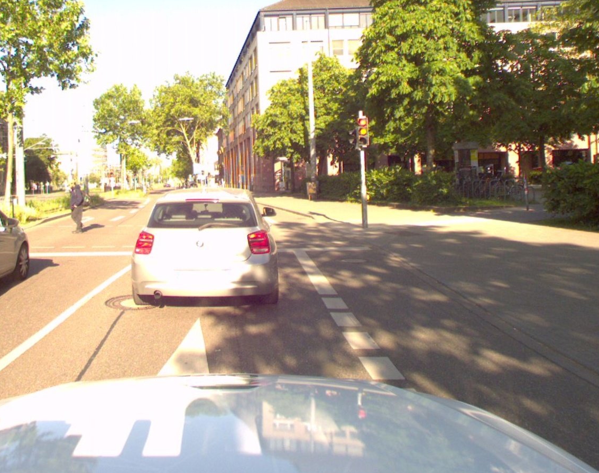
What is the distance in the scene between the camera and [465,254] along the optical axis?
1022cm

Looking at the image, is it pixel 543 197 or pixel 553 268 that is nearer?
pixel 553 268

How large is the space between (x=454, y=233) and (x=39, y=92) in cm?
1580

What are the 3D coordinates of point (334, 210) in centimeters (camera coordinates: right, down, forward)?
(131, -114, 2280)

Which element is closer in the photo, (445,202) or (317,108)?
(445,202)

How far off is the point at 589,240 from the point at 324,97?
1079 inches

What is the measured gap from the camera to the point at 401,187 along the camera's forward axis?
956 inches

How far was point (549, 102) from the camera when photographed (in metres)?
31.8

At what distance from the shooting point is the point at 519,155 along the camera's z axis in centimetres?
6282

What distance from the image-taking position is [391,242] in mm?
12338

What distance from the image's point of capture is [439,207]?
1994cm

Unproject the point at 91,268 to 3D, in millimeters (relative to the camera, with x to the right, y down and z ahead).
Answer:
(-3591, 562, 8412)

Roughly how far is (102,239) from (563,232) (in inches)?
437

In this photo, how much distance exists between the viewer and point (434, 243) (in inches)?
469

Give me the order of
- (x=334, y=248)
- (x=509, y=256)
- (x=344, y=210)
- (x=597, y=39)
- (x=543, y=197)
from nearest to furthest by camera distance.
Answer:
(x=509, y=256) → (x=334, y=248) → (x=597, y=39) → (x=543, y=197) → (x=344, y=210)

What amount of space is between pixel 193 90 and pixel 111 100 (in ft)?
61.4

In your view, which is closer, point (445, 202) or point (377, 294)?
point (377, 294)

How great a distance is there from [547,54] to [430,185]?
16795 mm

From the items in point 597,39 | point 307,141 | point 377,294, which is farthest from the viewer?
point 307,141

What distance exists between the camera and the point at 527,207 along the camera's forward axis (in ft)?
62.9

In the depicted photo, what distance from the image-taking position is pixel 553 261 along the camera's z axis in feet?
30.5

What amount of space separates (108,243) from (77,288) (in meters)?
5.61

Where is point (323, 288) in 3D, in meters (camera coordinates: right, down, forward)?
(0.25, 0.68, 7.29)
